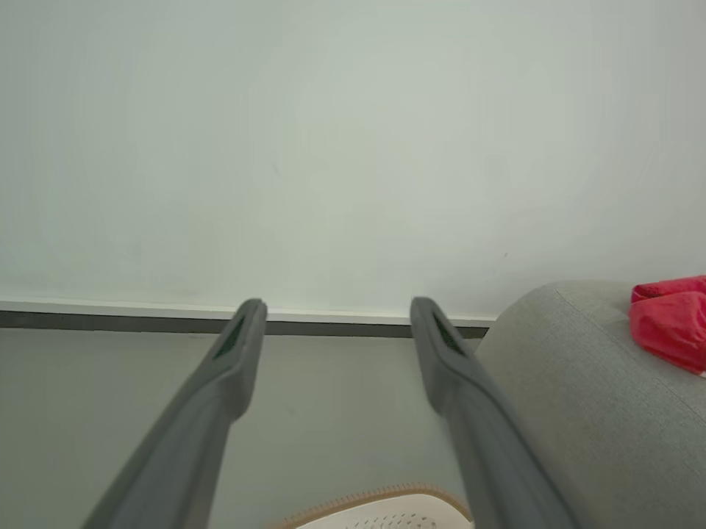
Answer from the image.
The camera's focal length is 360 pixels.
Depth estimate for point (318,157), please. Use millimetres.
609 mm.

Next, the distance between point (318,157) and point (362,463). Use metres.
0.521 m.

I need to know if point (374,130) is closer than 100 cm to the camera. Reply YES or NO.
YES.

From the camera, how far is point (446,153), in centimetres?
67.1 cm.

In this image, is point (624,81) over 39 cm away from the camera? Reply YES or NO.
YES.

